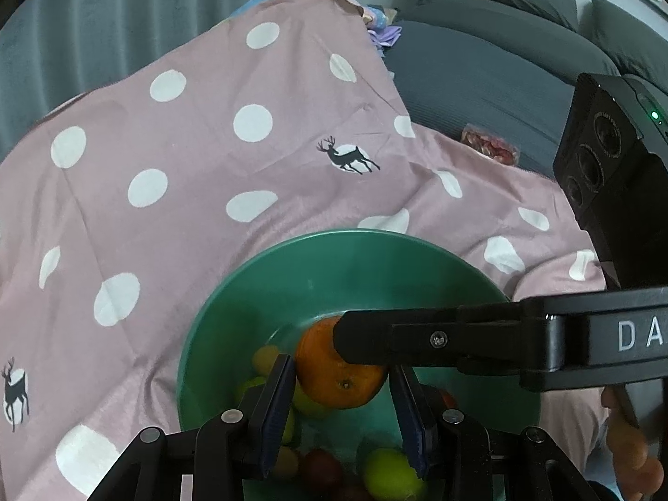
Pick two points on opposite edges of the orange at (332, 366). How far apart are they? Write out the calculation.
True size ≈ 4.0 cm
Edge pixels: (303, 334), (365, 403)
Size in the image = √((365 - 303)² + (403 - 334)²) = 93 px
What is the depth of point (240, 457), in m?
0.064
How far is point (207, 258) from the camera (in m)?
0.282
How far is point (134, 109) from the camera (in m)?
0.308
